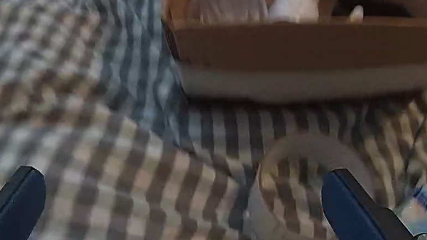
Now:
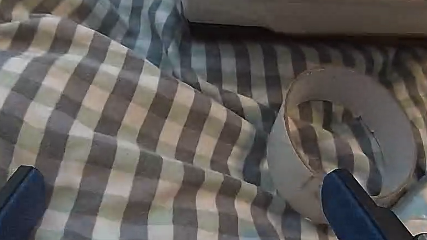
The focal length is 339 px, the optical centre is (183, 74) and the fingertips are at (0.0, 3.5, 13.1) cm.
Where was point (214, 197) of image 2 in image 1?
out of view
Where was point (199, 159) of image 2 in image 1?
[193, 211]
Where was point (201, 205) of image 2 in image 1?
out of view
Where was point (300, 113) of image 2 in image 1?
[278, 170]
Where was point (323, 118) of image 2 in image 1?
[299, 173]
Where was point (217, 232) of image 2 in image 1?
out of view
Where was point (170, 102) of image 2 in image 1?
[170, 168]
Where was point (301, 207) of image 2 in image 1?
out of view
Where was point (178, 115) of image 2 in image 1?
[177, 177]
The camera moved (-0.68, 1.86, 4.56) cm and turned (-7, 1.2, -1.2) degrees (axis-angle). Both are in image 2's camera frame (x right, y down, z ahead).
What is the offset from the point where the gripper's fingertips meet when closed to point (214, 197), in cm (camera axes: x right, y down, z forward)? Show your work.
In image 1: out of view, so can't triangulate
Depth by eye ~ 13.5 cm
Right of the camera ~ 1.3 cm
Down from the camera ~ 5.2 cm
Offset = (right, down, depth) - fingertips = (1.3, 5.2, 13.5) - (0.0, 3.5, 13.1) = (1.3, 1.7, 0.4) cm
Between the fingers? maybe
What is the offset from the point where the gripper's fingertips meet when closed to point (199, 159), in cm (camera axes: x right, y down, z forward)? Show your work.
In image 1: (193, 211)
Lens distortion: small
Without the rotation = (193, 211) rotated by (7, -1.2, 1.2) degrees = (183, 165)
Shift in x = 183 - 199 = -16 px
Pixels from centre = 183 - 183 = 0 px
Depth = (focal length * move right - pixels from centre * move ahead) / shift = (339 * (-0.68) - 0 * 4.56) / (-16) = (-230.52 - 0) / (-16) = -230.52 / (-16) = 14.4 cm
Right of the camera = (x - centre x) * depth / focal length = (199 - 183) * 14.4 / 339 = 0.7 cm
Down from the camera = (y - centre y) * depth / focal length = (159 - 74) * 14.4 / 339 = 3.6 cm
Offset = (right, down, depth) - fingertips = (0.7, 3.6, 14.4) - (0.0, 3.5, 13.1) = (0.7, 0.1, 1.3) cm
Between the fingers? maybe
